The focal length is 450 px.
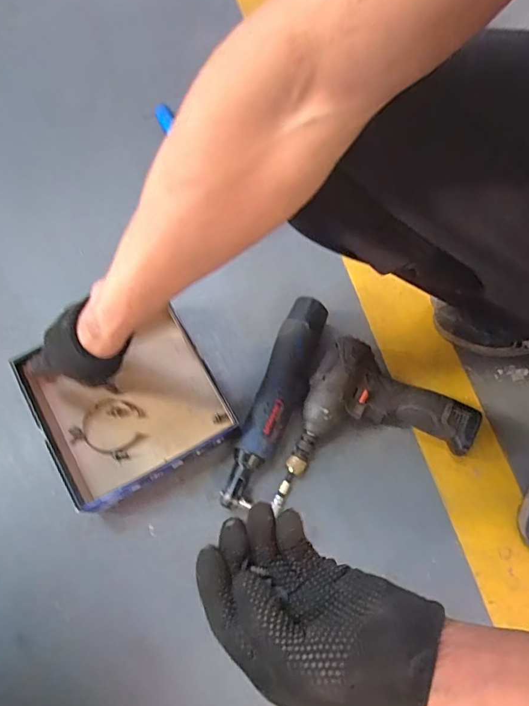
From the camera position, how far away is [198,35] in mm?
1202

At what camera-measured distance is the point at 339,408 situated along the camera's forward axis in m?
0.52

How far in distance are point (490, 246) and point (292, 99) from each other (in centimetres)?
17.3

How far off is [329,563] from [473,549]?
0.34 metres

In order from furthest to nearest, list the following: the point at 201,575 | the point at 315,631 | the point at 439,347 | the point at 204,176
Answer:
the point at 439,347
the point at 204,176
the point at 201,575
the point at 315,631

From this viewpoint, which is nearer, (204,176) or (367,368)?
(204,176)

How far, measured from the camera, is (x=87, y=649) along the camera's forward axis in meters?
0.48

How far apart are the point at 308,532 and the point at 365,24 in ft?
1.54

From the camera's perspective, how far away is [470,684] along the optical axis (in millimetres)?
196

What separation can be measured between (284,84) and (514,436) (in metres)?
0.50

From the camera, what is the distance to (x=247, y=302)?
634mm

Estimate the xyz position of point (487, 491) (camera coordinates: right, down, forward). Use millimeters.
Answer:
(279, 175, 542)

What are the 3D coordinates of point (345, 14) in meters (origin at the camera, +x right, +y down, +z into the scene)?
(0.038, -0.156, 0.231)

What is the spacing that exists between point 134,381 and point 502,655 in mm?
488

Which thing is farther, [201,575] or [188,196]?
[188,196]

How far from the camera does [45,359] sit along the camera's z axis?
1.574 ft

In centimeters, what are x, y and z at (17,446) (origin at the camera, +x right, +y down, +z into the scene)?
(-32.1, 12.4, 58.0)

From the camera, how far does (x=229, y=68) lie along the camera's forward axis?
280 millimetres

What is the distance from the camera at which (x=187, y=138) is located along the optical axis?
29.7 centimetres

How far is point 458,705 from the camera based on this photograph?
0.629 feet

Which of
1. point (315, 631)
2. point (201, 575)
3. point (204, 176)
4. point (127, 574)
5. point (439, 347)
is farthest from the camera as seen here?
point (439, 347)

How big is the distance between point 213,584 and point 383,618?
0.10 metres

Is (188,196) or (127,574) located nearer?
(188,196)
